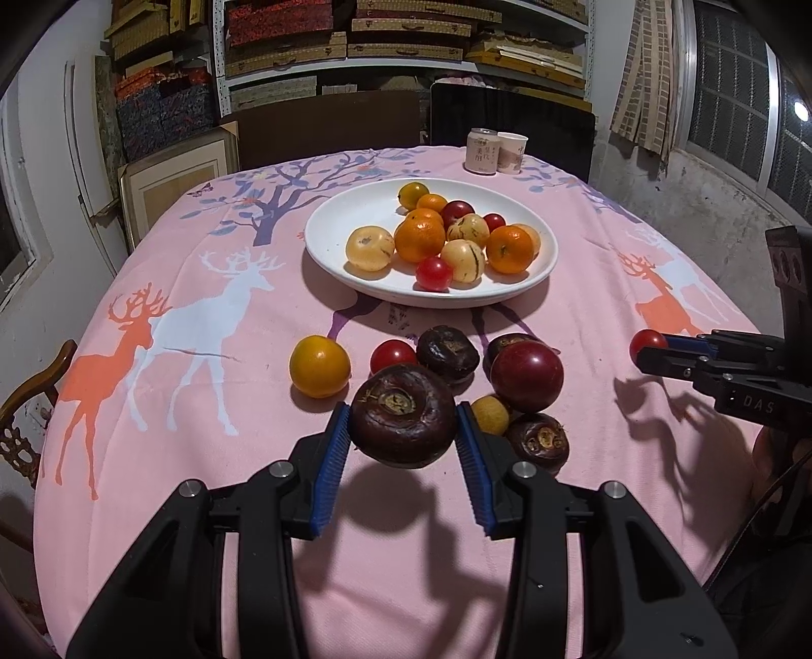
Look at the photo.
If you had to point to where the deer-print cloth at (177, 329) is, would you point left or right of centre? left
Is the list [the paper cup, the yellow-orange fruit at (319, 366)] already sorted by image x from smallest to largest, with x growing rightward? no
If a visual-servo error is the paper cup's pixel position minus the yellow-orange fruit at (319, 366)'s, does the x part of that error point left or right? right
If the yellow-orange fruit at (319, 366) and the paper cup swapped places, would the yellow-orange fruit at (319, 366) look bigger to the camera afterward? no
